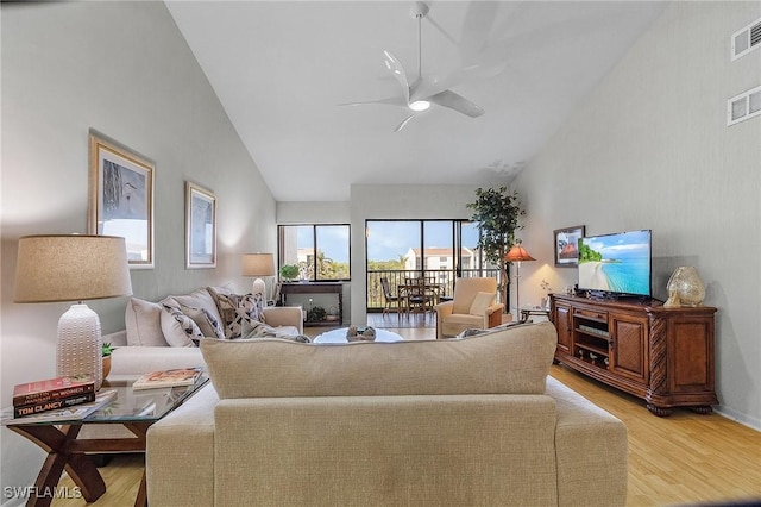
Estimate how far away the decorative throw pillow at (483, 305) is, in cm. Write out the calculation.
Edges: (468, 313), (495, 294)
Physical span ≈ 44.1 cm
Apparent span = √((495 - 468)² + (313 - 294)²) = 33 px
Focal length ≈ 380 px
Distance = focal length × physical span / apparent span = 380 × 44.1 / 33 = 507.8 cm
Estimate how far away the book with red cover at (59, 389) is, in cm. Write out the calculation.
Edges: (12, 396), (95, 382)
Physical span ≈ 31.4 cm
Apparent span = √((95 - 12)² + (396 - 382)²) = 84 px
Distance = focal length × physical span / apparent span = 380 × 31.4 / 84 = 142.0 cm
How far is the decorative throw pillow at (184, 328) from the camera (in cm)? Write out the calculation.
Edges: (161, 331), (200, 331)
Physical span ≈ 25.0 cm
Apparent span = 200 - 161 = 39 px
Distance = focal length × physical span / apparent span = 380 × 25.0 / 39 = 243.6 cm
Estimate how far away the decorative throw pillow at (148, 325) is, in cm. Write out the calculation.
Edges: (143, 299), (143, 346)
Physical span ≈ 29.8 cm
Apparent span = 346 - 299 = 47 px
Distance = focal length × physical span / apparent span = 380 × 29.8 / 47 = 240.9 cm
